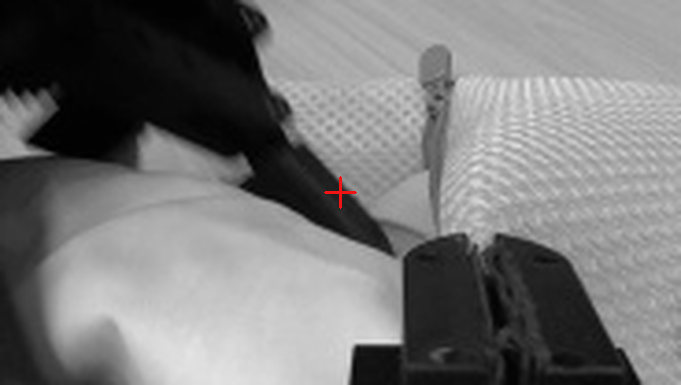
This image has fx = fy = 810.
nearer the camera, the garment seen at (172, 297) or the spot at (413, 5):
the garment seen at (172, 297)
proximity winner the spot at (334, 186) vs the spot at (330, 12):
the spot at (334, 186)
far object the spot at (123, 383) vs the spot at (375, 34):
the spot at (375, 34)
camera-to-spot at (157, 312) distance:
11.1 cm
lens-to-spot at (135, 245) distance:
12.3 cm
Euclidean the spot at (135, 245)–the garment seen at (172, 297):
1.4 cm
